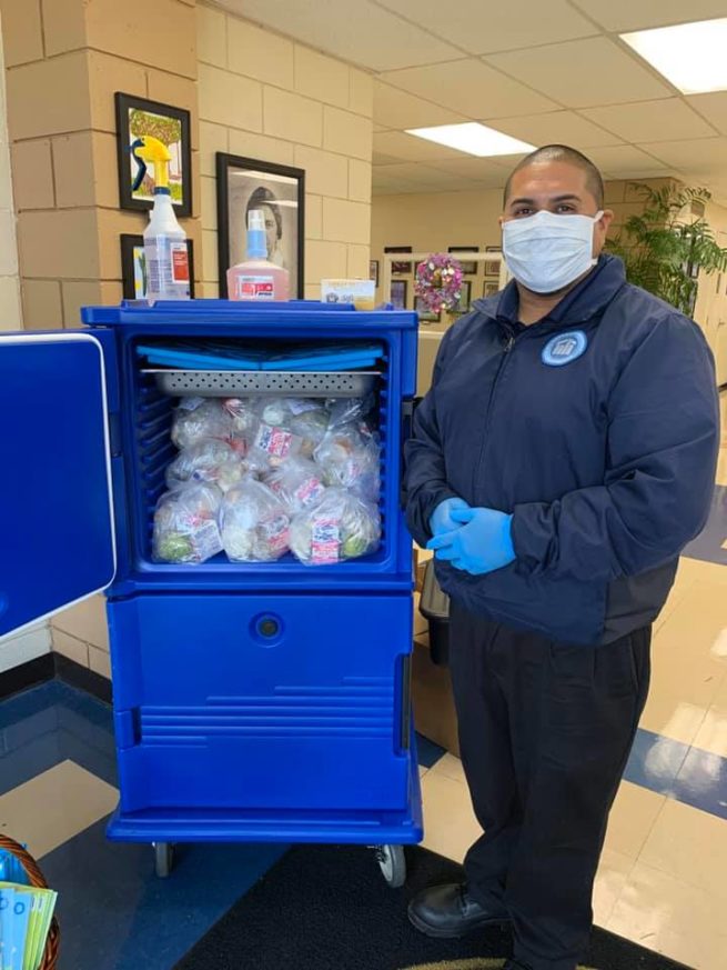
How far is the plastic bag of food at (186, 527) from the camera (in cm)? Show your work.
Endpoints: (188, 481), (188, 564)
Actual size ≈ 16.1 cm
Size in pixels = 564 - 481 = 83 px
Focal length ≈ 710 px
Depth = focal length · actual size / size in pixels = 710 · 16.1 / 83 = 137.7 cm
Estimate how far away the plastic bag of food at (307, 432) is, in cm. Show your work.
Endpoints: (309, 401), (309, 458)
Actual size ≈ 11.4 cm
Size in pixels = 458 - 401 = 57 px
Depth = focal length · actual size / size in pixels = 710 · 11.4 / 57 = 142.0 cm
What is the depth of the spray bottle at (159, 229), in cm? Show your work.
Endpoints: (156, 138), (168, 300)
Actual size ≈ 32.5 cm
Size in pixels = √((168 - 156)² + (300 - 138)²) = 162 px
Depth = focal length · actual size / size in pixels = 710 · 32.5 / 162 = 142.4 cm
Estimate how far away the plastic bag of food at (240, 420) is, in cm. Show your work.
Endpoints: (245, 398), (245, 440)
Actual size ≈ 8.4 cm
Size in pixels = 440 - 398 = 42 px
Depth = focal length · actual size / size in pixels = 710 · 8.4 / 42 = 142.0 cm
